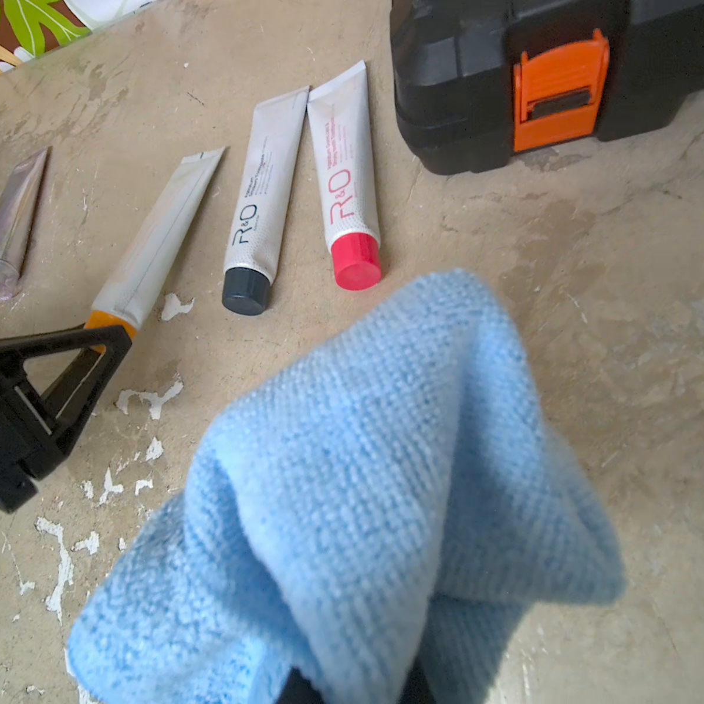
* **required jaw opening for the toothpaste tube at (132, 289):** 3 centimeters.
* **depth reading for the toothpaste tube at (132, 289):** 26 centimeters.
